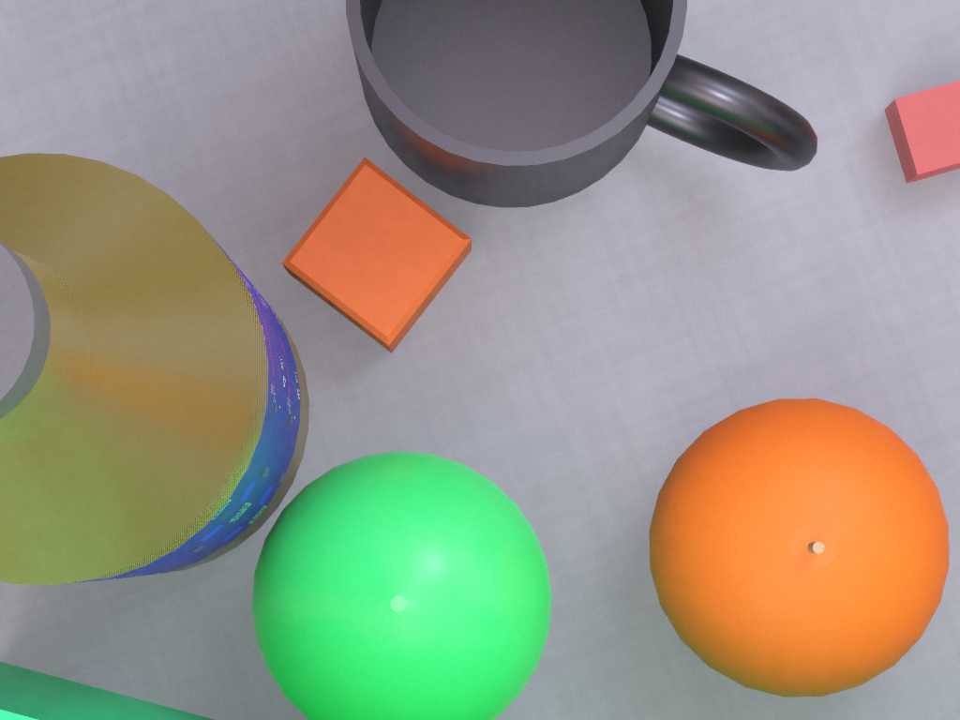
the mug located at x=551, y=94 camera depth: 29.2 inches
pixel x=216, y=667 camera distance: 29.0 inches
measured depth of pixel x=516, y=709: 29.0 inches
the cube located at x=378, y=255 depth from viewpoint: 28.0 inches
